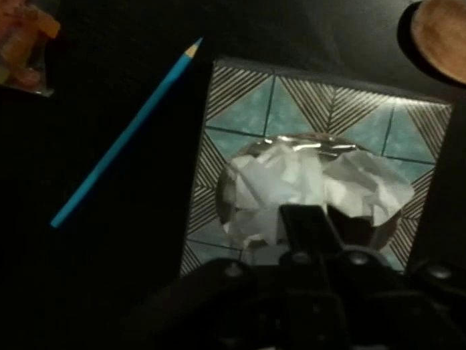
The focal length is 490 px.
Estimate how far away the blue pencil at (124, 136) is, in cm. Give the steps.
Real size ~ 17.4 cm
Opposite edges: (53, 227), (201, 40)
Size in pixels = sqrt((201 - 53)**2 + (227 - 40)**2) = 238 px
Distance from the camera = focal length * real size / size in pixels = 490 * 17.4 / 238 = 35.8 cm
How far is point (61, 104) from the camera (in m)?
0.346
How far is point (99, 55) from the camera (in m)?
0.338
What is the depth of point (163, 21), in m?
0.333
